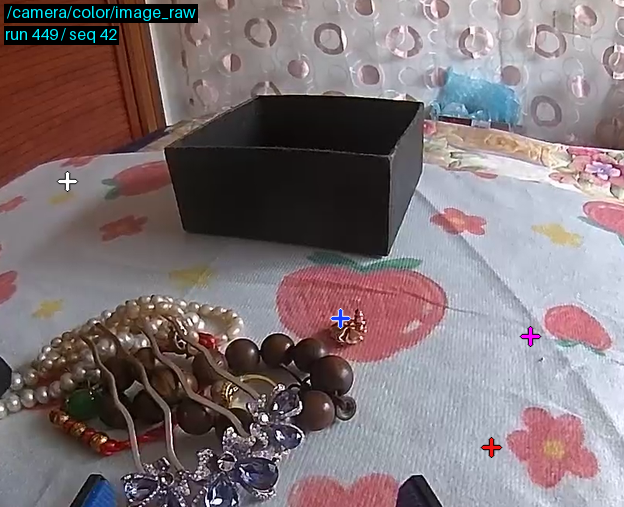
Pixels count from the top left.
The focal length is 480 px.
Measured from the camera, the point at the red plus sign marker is 15 centimeters away.
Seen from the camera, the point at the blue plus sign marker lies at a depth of 21 centimeters.
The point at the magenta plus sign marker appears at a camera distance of 20 centimeters.
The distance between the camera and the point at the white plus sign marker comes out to 42 centimeters.
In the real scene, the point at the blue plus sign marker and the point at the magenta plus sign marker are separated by 9 centimeters, point to point.
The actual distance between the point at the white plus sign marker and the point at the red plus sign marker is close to 42 centimeters.
